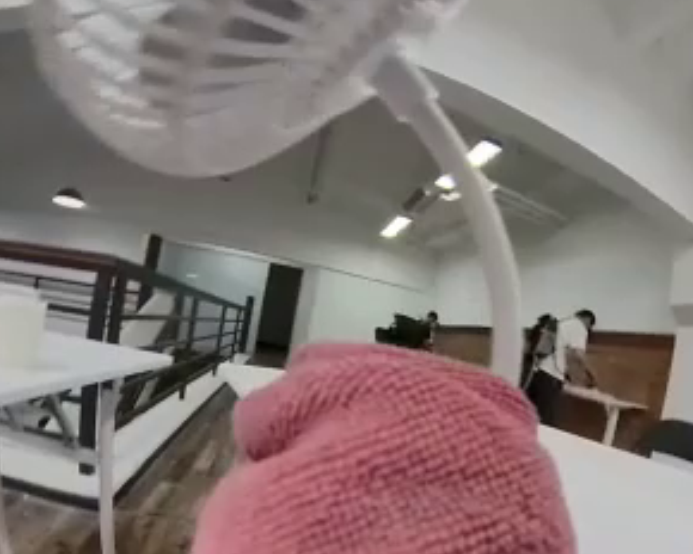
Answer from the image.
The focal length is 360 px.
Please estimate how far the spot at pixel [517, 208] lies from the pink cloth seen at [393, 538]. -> 4.54m.
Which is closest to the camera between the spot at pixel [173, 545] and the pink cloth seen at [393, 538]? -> The pink cloth seen at [393, 538].
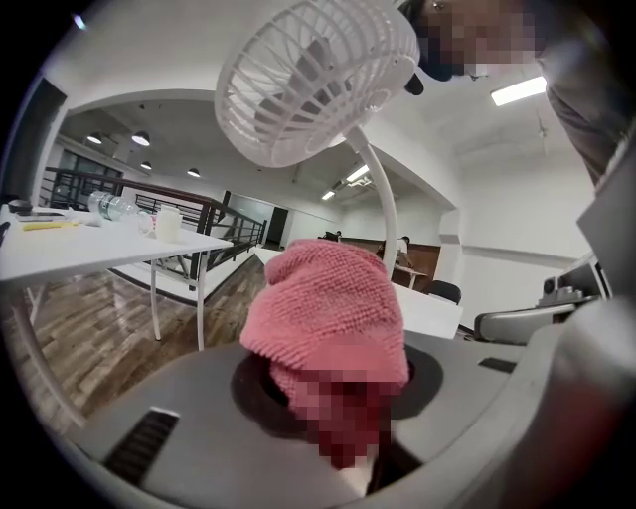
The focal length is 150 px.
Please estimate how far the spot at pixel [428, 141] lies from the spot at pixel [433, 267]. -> 2.34m.
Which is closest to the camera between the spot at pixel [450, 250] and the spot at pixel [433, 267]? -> The spot at pixel [450, 250].
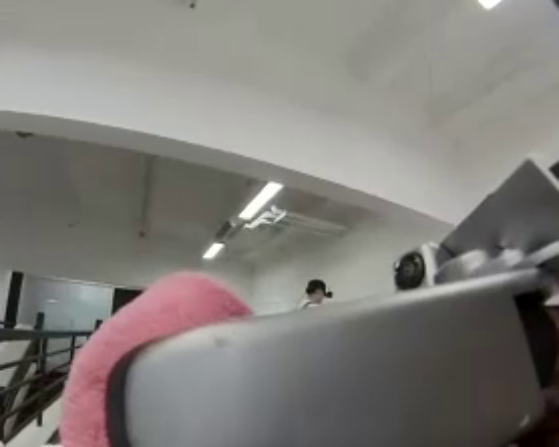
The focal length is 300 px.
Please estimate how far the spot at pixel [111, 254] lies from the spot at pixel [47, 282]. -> 1.71m.
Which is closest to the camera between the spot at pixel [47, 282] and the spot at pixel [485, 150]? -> The spot at pixel [485, 150].
